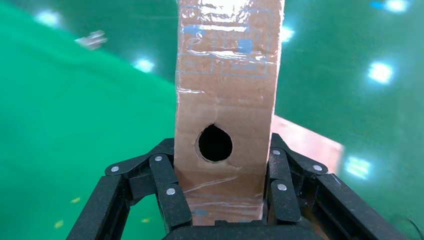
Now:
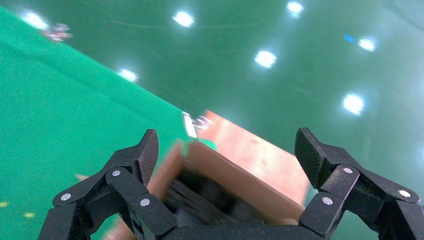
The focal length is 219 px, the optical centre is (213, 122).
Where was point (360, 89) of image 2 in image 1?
[387, 57]
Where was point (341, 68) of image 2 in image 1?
[367, 39]
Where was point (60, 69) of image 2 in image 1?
[101, 76]
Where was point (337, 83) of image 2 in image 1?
[364, 55]
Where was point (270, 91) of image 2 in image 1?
[297, 72]
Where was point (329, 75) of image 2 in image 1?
[355, 48]
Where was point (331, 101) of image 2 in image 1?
[359, 74]
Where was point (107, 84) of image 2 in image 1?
[145, 85]
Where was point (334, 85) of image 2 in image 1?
[361, 58]
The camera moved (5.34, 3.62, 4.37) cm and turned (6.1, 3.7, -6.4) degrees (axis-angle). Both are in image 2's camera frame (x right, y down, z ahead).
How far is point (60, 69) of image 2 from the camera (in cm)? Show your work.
Same point in image 1: (101, 76)
Lens distortion: small
Corrected for the turn = (101, 76) rotated by (-6.1, -3.7, 6.4) degrees = (90, 86)
Parallax in x = 90 - 60 = 30 px
Pixels from centre = 90 - 213 = -123 px
Depth = (focal length * move right - pixels from centre * move ahead) / parallax = (219 * 5.34 - (-123) * 4.37) / 30 = (1169.46 - (-537.51)) / 30 = 1706.97 / 30 = 56.9 cm
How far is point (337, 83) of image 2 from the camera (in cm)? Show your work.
Same point in image 1: (364, 55)
Lens distortion: small
Corrected for the turn = (364, 55) rotated by (-6.1, -3.7, 6.4) degrees = (346, 97)
Parallax in y = 97 - 83 = 14 px
Pixels from centre = 97 - 122 = -25 px
Depth = (focal length * move down - pixels from centre * move ahead) / parallax = (219 * 3.62 - (-25) * 4.37) / 14 = (792.78 - (-109.25)) / 14 = 902.03 / 14 = 64.4 cm
